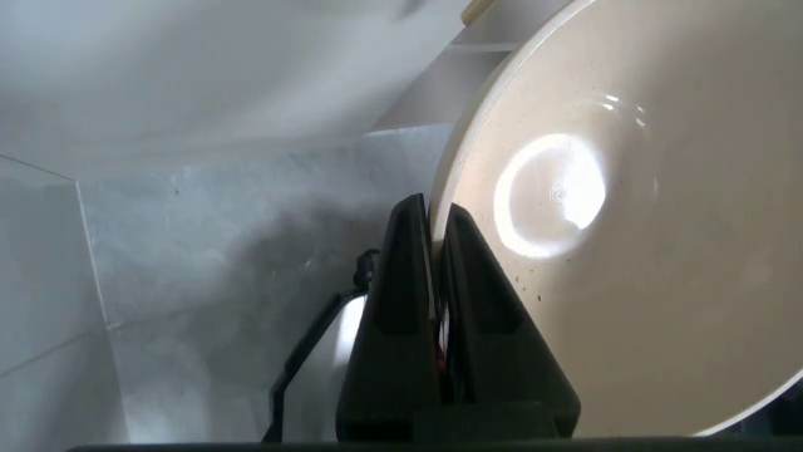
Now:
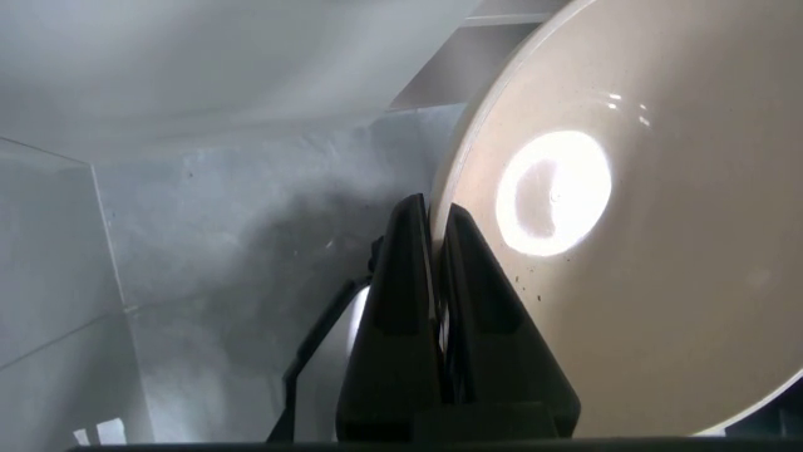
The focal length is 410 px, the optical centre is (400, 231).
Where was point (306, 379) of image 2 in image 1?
[293, 394]
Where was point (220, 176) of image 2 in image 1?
[206, 193]
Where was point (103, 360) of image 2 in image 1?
[85, 379]
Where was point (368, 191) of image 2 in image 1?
[352, 208]
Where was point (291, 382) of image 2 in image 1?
[279, 395]
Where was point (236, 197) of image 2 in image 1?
[222, 214]
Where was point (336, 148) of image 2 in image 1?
[321, 167]
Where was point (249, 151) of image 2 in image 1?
[235, 169]
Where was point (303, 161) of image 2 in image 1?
[288, 179]
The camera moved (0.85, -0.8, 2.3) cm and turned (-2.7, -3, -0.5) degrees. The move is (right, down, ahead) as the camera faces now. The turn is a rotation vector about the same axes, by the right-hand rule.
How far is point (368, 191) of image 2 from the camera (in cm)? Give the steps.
Match in image 1: (352, 208)
Lens distortion: small
Without the rotation = (352, 208) rotated by (2.7, 3, 0.5) degrees = (374, 188)
Disparity in x = 374 − 368 = 6 px, too small to triangulate
Depth ≈ 77.0 cm
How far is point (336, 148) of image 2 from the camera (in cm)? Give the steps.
Match in image 1: (321, 167)
Lens distortion: small
Without the rotation = (321, 167) rotated by (2.7, 3, 0.5) degrees = (343, 147)
Disparity in x = 343 − 336 = 7 px, too small to triangulate
Depth ≈ 75.2 cm
